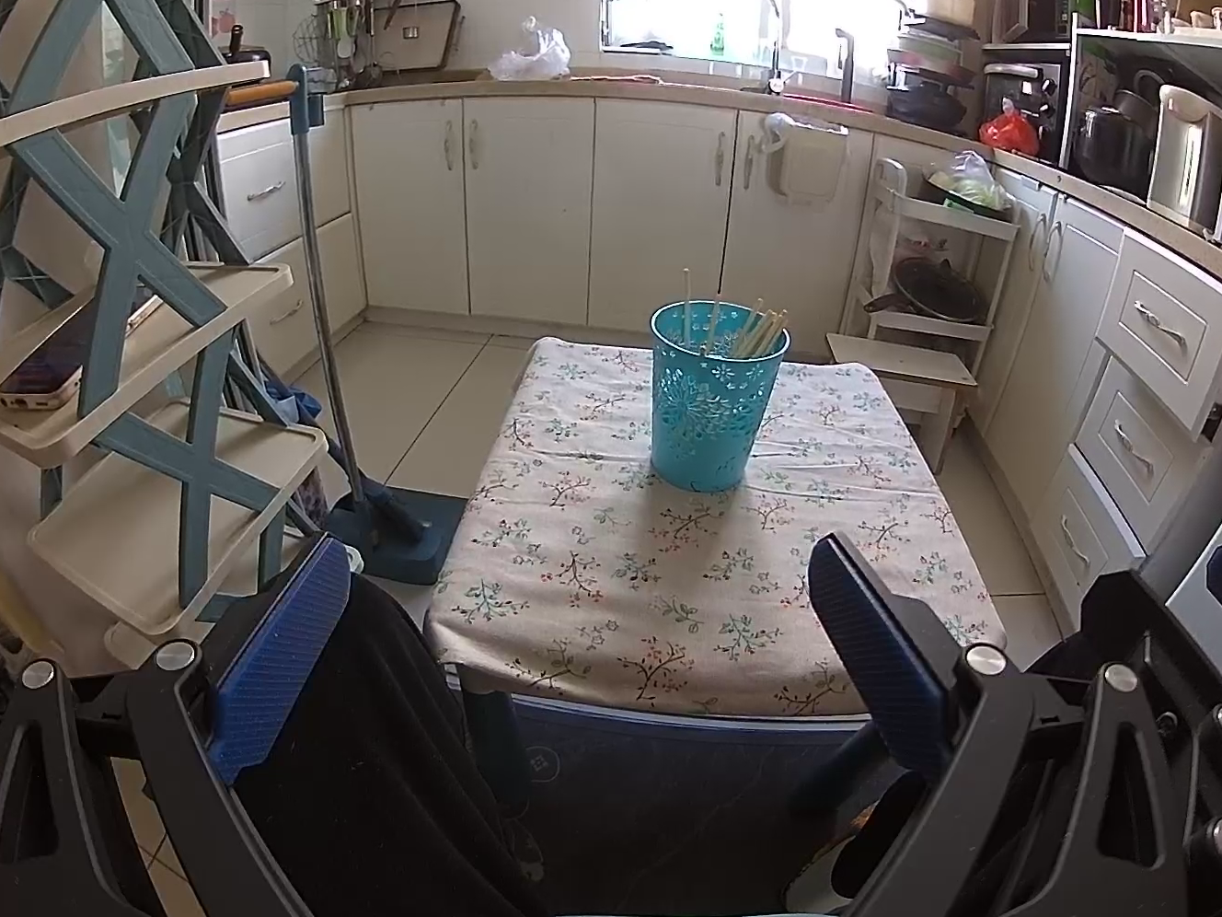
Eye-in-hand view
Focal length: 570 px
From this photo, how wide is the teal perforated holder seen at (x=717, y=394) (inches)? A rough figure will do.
Close to 4 in.
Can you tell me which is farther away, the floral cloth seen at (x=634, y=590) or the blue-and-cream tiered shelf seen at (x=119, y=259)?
I'd go with the floral cloth.
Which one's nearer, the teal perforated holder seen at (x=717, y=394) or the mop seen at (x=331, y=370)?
The teal perforated holder is closer.
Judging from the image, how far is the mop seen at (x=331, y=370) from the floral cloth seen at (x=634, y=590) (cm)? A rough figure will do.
Straight line: 52 cm.
